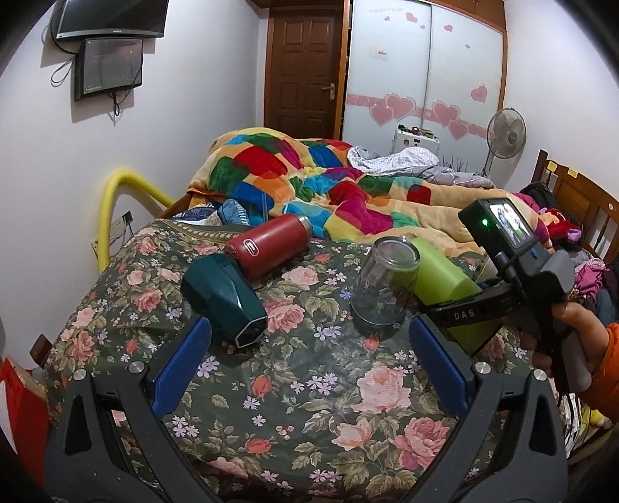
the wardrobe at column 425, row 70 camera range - 144.3 cm
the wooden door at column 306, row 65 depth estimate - 207.9 cm
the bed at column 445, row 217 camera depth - 61.9 cm
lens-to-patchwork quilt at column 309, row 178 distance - 83.4 cm
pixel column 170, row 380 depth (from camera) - 6.7 cm
